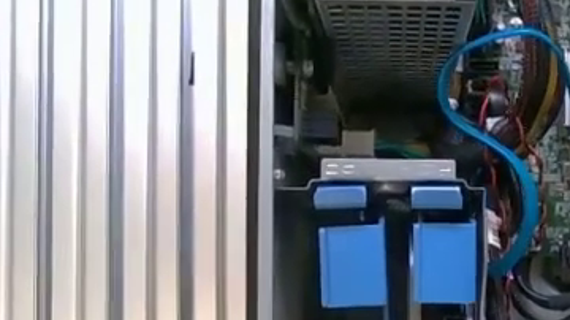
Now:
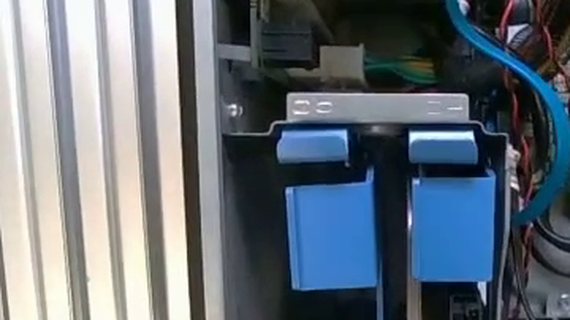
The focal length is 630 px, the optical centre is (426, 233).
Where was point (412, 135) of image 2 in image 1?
[413, 189]
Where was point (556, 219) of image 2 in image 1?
[535, 279]
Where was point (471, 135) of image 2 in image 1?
[457, 189]
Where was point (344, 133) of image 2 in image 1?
[363, 188]
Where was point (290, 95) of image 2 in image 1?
[324, 160]
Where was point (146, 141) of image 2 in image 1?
[184, 215]
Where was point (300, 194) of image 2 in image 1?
[329, 232]
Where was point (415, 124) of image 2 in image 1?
[415, 181]
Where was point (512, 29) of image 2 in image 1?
[491, 120]
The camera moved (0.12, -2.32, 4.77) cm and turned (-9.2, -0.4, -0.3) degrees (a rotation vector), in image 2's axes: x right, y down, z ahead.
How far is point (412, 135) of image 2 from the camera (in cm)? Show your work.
Same point in image 1: (413, 189)
Lens distortion: small
Without the rotation = (413, 189) rotated by (9.2, 0.4, 0.3) degrees = (418, 85)
Disparity in y = 85 - 135 = -50 px
Pixels from centre = 85 - 233 = -148 px
Depth = (focal length × move down - pixels from centre × move ahead) / disparity = (630 × (-2.32) - (-148) × 4.77) / (-50) = (-1461.6 - (-705.96)) / (-50) = -755.64 / (-50) = 15.1 cm
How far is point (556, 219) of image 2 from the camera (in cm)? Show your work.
Same point in image 1: (535, 279)
Lens distortion: small
Without the rotation = (535, 279) rotated by (9.2, 0.4, 0.3) degrees = (540, 178)
Disparity in y = 178 - 219 = -41 px
Pixels from centre = 178 - 233 = -55 px
Depth = (focal length × move down - pixels from centre × move ahead) / disparity = (630 × (-2.32) - (-55) × 4.77) / (-41) = (-1461.6 - (-262.35)) / (-41) = -1199.25 / (-41) = 29.2 cm
